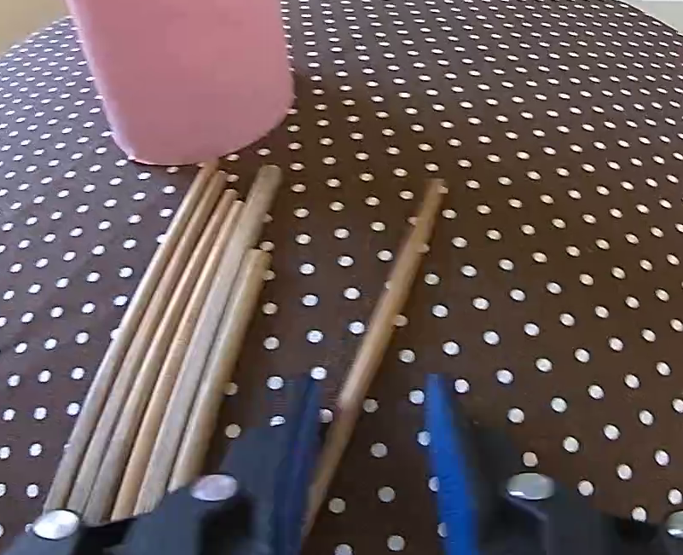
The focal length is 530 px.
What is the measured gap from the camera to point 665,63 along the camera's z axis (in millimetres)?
227

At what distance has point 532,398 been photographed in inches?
4.99

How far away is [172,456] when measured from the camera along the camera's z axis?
12.0 centimetres

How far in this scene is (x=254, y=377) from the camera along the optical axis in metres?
0.14

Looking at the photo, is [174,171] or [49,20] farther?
[49,20]

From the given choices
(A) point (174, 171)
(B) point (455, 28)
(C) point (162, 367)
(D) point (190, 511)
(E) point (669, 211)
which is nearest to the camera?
(D) point (190, 511)

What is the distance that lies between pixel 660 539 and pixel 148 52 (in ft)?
0.60

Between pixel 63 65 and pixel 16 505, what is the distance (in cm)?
24.4

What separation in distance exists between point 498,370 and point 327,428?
47 millimetres

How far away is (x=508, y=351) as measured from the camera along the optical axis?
135 mm

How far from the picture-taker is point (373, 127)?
0.645 ft

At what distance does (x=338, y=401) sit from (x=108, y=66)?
0.448 feet

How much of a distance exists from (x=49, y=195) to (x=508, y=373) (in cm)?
17.9

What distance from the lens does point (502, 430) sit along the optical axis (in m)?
0.12

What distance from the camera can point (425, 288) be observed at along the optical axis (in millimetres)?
150

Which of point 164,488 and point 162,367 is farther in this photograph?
point 162,367

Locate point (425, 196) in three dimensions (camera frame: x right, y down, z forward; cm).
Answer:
(2.8, -2.7, 17.2)

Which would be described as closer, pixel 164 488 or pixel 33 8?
pixel 164 488

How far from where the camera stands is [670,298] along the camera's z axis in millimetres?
140

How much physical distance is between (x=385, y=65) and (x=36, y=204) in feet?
0.54

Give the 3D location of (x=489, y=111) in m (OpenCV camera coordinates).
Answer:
(0.060, -0.067, 0.200)

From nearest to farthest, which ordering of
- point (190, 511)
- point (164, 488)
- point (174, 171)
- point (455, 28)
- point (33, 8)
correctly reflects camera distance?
point (190, 511) → point (164, 488) → point (174, 171) → point (455, 28) → point (33, 8)

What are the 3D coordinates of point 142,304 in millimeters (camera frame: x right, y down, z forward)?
(-59, 8, 149)
